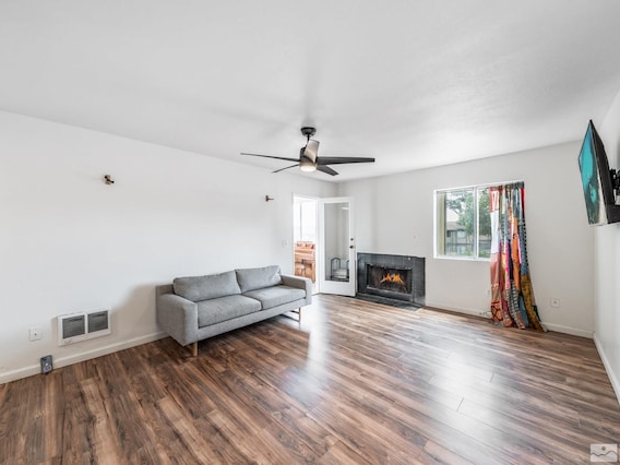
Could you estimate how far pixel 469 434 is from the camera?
1.78m

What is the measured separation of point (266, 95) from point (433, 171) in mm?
3432

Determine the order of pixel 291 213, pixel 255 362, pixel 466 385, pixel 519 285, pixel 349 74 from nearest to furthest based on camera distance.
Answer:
1. pixel 349 74
2. pixel 466 385
3. pixel 255 362
4. pixel 519 285
5. pixel 291 213

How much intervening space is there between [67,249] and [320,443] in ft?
9.87

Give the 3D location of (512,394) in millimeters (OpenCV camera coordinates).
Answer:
(1671, 1335, 2192)

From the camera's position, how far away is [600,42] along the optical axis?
1546mm

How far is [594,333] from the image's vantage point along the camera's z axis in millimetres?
3157

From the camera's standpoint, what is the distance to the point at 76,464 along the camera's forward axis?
1632mm

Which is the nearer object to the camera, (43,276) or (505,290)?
(43,276)

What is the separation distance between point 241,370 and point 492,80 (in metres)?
3.24

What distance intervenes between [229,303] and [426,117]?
298 centimetres

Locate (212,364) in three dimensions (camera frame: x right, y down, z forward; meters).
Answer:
(-1.00, 1.35, 2.82)

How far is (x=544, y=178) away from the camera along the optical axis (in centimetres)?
352

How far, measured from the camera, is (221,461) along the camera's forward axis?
64.1 inches

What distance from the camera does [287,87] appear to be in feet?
6.77

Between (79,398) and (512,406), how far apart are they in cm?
344

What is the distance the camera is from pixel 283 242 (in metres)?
4.99

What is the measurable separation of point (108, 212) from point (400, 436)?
351 cm

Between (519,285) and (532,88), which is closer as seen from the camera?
(532,88)

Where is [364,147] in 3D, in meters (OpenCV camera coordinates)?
(0.71, -1.10, 3.52)

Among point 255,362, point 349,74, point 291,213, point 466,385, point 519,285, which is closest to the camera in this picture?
point 349,74

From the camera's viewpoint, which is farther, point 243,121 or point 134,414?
point 243,121

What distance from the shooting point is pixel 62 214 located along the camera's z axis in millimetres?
2819
